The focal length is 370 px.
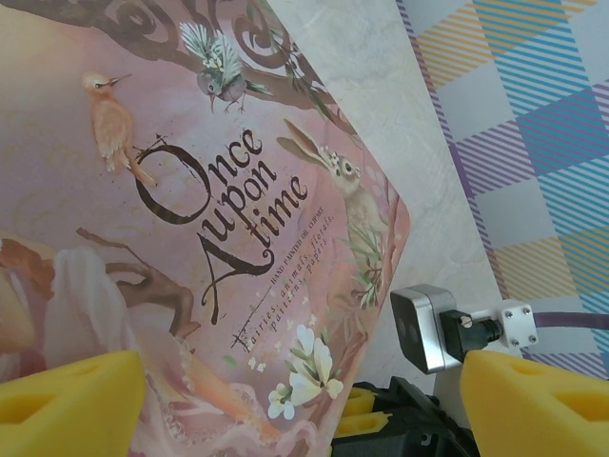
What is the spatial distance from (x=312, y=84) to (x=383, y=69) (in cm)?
29.3

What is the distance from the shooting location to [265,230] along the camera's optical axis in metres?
0.15

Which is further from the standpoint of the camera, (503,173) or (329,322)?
(503,173)

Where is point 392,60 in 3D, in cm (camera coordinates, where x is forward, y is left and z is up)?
(46.7, -11.7, 21.3)

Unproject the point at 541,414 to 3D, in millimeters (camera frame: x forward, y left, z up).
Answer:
(64, -42, -32)

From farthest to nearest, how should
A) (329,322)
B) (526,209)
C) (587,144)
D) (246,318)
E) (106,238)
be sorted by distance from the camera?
(526,209) > (587,144) > (329,322) > (246,318) > (106,238)

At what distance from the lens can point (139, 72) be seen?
0.417ft

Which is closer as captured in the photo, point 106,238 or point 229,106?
point 106,238

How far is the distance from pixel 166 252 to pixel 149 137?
39mm

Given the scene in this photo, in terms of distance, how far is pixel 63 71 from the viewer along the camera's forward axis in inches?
4.28

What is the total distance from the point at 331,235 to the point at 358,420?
9.3 cm

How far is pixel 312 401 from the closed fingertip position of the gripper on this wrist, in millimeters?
57

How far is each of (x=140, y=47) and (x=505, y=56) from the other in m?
0.54

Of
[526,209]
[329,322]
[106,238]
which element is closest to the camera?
[106,238]

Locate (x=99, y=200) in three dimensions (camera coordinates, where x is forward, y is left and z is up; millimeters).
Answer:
(109, 58, 9)

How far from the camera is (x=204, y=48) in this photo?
14.8 cm

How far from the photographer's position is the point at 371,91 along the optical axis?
410mm

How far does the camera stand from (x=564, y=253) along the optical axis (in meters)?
0.52

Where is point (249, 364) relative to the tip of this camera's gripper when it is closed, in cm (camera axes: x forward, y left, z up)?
(3.5, 1.8, -1.1)

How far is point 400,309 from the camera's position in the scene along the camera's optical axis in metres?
0.21

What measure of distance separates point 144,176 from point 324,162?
0.288ft

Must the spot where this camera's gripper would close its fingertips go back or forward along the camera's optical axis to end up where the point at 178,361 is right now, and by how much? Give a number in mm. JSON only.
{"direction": "forward", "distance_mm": 19}

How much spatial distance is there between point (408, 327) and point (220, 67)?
15.8 cm

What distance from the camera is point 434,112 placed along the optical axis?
51.7 cm

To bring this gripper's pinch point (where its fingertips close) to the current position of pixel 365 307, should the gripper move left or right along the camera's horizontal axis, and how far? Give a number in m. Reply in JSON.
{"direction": "right", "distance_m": 0.030}

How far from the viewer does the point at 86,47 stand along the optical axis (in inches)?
4.57

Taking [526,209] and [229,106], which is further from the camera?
[526,209]
